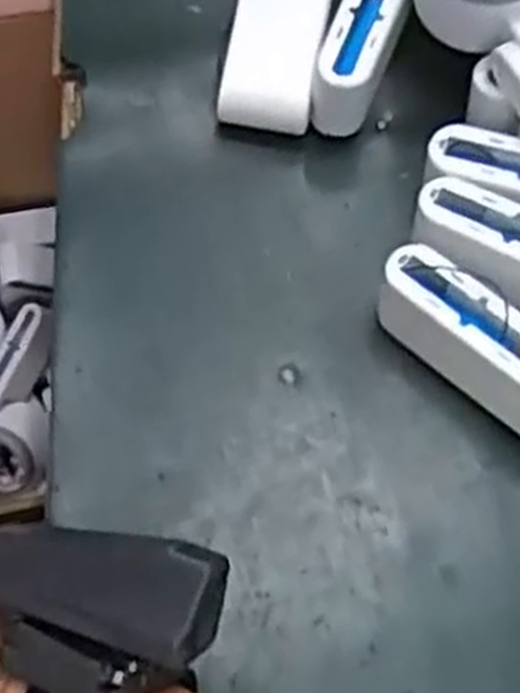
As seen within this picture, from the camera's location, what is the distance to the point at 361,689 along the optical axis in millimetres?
369

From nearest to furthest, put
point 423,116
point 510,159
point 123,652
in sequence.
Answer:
point 123,652
point 510,159
point 423,116

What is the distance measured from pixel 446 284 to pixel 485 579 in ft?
0.360

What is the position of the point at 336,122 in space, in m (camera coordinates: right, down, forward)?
(0.033, -0.097, 0.444)

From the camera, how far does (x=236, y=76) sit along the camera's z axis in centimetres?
43.9

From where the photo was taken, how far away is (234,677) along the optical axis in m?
0.368

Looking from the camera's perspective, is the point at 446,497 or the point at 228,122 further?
the point at 228,122

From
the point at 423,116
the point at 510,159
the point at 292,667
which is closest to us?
the point at 292,667

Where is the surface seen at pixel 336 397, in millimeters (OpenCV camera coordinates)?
(30, 20, 412)

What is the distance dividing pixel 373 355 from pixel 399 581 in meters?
0.092

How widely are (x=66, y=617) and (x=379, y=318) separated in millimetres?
190

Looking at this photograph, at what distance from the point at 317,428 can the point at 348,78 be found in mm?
142

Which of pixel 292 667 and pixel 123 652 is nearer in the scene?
pixel 123 652

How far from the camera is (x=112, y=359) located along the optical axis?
1.386 feet

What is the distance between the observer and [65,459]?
15.75 inches

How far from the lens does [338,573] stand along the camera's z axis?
0.385 meters

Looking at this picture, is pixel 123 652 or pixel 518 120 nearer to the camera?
pixel 123 652

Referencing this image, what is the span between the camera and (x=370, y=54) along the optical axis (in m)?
0.416

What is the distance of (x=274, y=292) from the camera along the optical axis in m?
0.430

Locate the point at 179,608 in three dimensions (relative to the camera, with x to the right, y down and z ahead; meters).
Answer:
(-0.021, 0.069, 0.275)

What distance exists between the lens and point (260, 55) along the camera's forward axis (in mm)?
441

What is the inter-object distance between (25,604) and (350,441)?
16.1 centimetres

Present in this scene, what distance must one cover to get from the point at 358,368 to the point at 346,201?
79 mm
